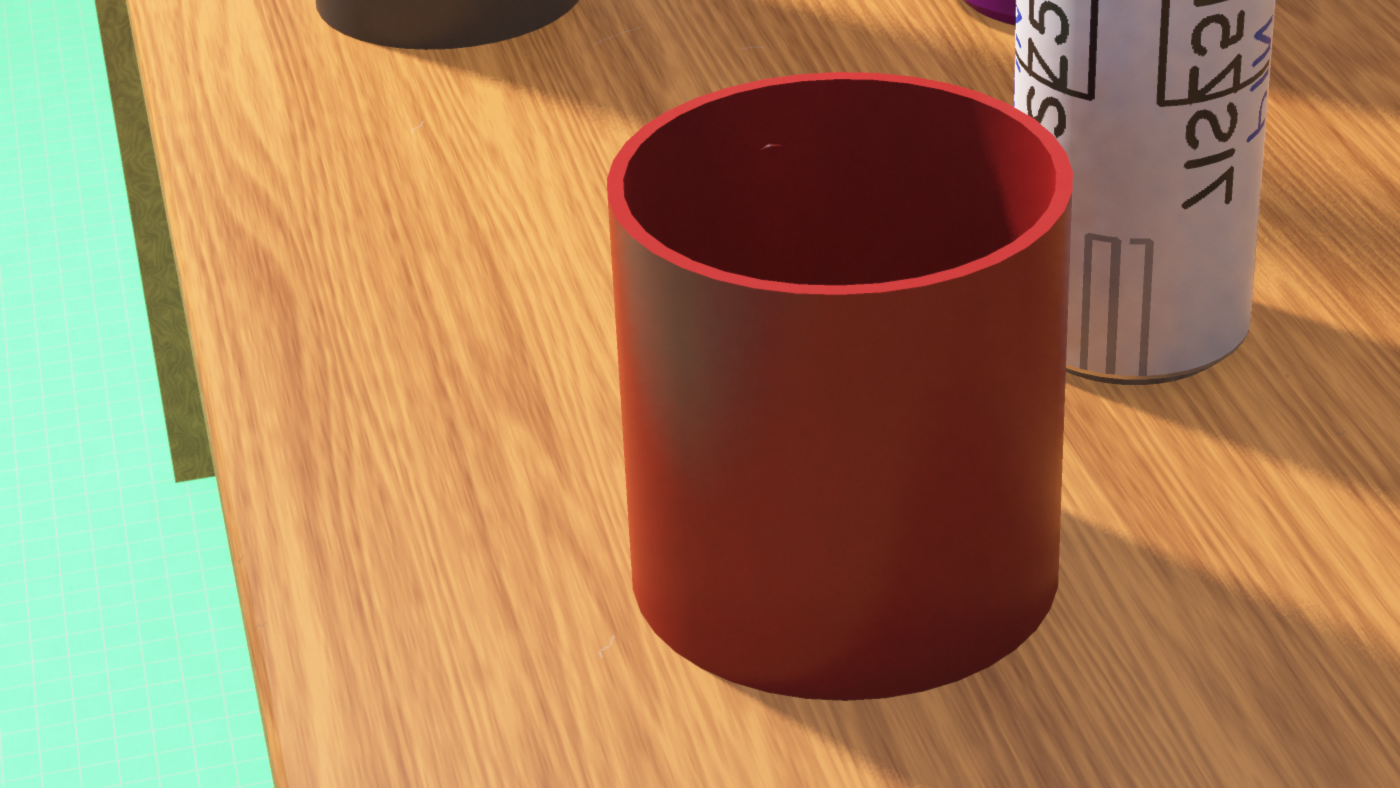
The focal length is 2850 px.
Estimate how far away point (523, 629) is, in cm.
55.2
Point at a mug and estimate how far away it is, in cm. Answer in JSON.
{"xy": [845, 410], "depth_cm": 49.5}
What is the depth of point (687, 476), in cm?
51.7
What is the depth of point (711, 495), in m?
0.515
